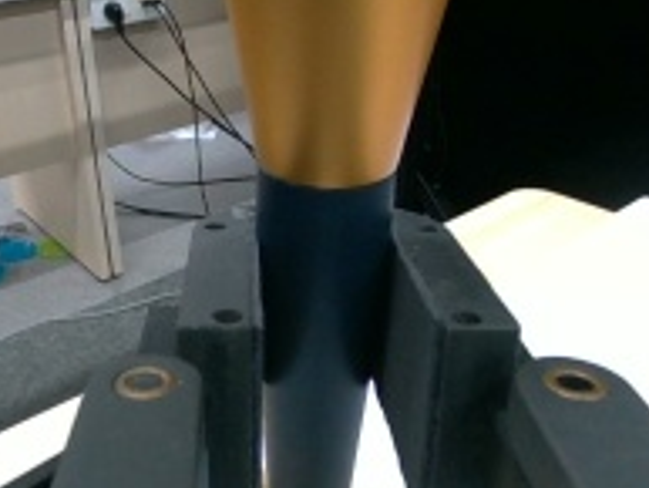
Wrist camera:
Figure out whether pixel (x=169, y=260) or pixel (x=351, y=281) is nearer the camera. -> pixel (x=351, y=281)
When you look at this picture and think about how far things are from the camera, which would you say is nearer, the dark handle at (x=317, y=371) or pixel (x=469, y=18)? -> dark handle at (x=317, y=371)
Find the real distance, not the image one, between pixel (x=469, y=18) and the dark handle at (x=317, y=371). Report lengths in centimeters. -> 125.7
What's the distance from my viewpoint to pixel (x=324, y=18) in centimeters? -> 6.4
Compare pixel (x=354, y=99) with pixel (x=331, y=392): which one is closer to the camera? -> pixel (x=354, y=99)
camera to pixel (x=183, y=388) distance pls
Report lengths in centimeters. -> 6.8
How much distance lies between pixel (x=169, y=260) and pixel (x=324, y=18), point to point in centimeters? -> 183.2
